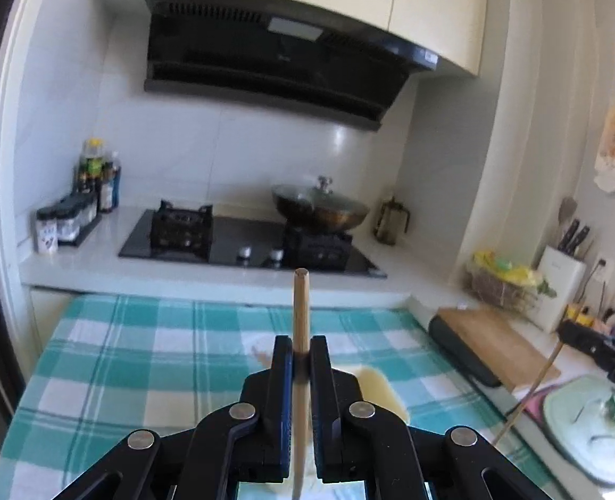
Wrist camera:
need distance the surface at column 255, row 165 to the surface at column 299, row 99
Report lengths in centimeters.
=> 30.2 cm.
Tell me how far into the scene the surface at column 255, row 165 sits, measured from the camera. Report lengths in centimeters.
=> 120.9 cm.
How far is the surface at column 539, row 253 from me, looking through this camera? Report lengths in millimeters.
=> 895 mm.
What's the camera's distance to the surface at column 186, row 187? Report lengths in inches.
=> 45.6 in.
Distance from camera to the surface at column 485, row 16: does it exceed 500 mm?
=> Yes.
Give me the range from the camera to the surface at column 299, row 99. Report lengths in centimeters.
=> 107.2 cm.
